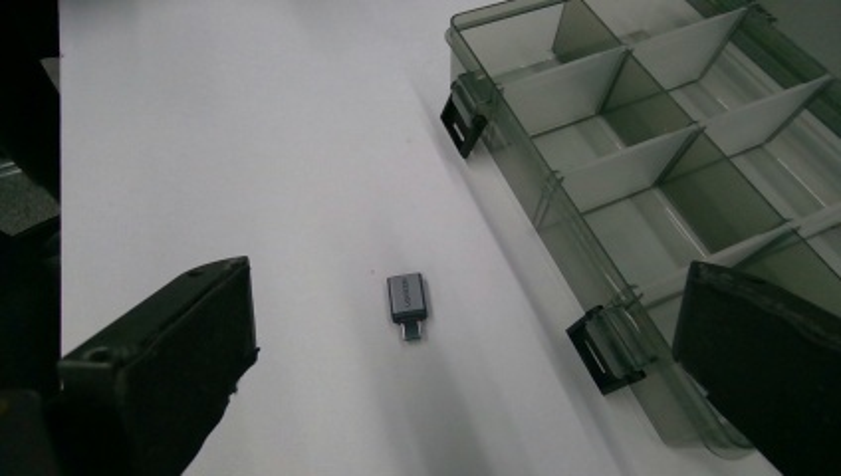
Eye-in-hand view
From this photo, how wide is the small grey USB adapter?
0.5 inches
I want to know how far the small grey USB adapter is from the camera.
6.9 inches
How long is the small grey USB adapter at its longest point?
1.0 inches
